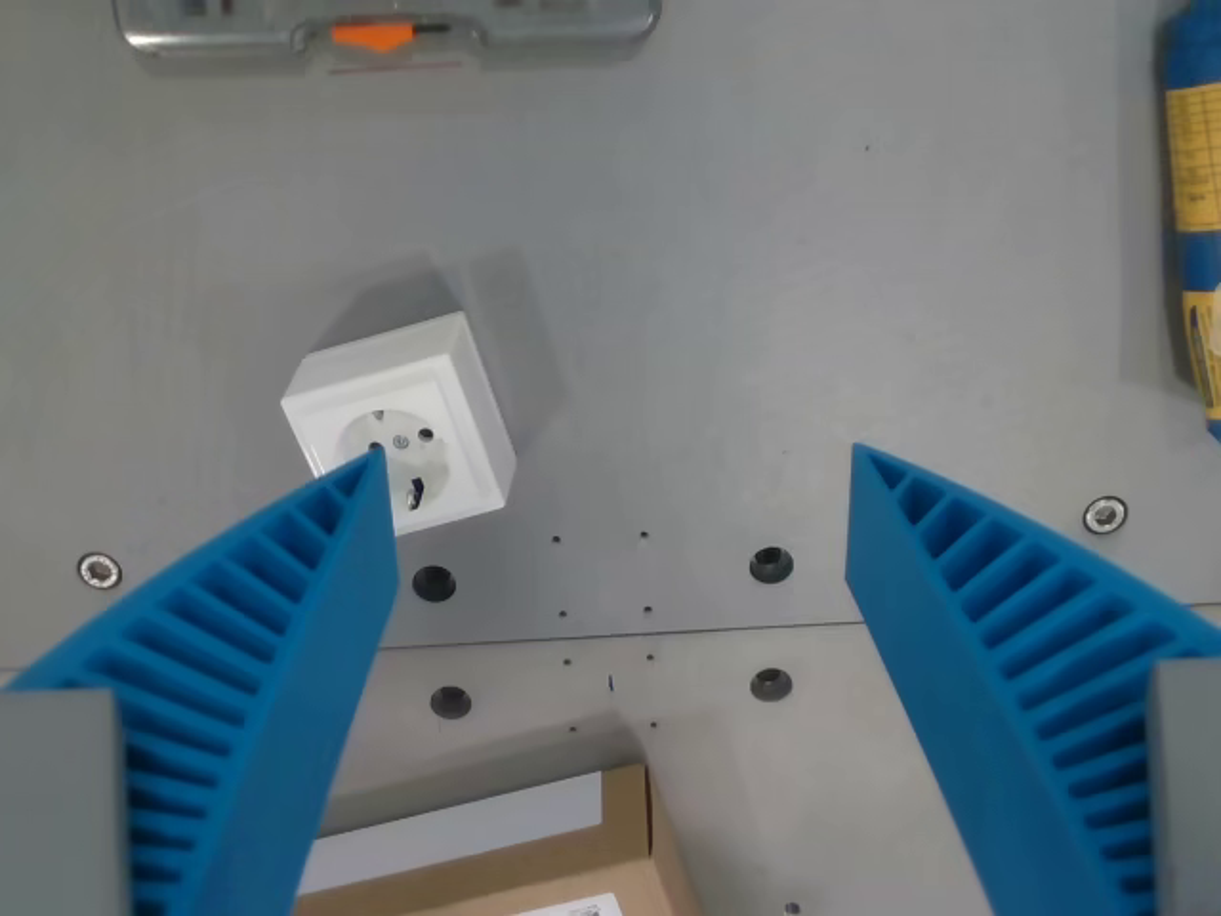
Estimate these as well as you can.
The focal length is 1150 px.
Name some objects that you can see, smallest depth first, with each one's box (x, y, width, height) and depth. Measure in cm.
1. white power socket: [282, 313, 233, 223], 39.1 cm
2. cardboard box: [294, 765, 406, 151], 47.5 cm

